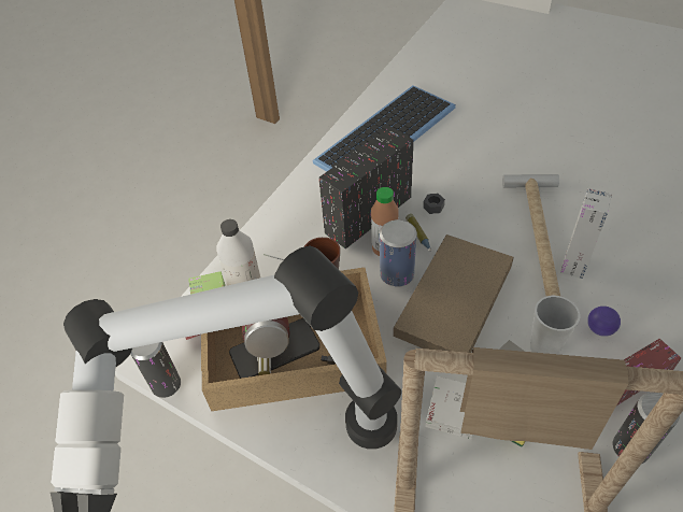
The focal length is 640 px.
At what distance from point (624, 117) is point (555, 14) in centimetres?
46.1

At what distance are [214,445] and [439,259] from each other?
96.3 centimetres

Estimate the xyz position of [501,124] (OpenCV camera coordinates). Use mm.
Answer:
(371, -306, 1504)

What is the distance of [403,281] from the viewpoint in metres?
1.200

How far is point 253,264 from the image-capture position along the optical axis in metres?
1.152

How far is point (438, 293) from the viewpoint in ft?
3.821

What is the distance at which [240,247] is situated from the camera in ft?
3.643

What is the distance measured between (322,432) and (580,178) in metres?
0.780

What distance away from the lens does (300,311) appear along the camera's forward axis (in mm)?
662

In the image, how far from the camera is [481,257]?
1.213 m

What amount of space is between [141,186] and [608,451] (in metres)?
2.027

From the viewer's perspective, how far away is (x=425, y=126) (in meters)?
1.493

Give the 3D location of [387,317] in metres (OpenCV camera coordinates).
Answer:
(0.084, 0.113, 1.171)

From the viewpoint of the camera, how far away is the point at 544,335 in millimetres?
1040

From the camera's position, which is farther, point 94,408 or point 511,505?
point 511,505

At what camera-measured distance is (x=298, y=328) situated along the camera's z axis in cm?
115.2

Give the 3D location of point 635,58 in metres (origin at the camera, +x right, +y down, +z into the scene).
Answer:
(0.732, -0.493, 1.637)

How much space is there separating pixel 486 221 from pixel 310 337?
17.57 inches

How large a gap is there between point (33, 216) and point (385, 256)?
71.80 inches
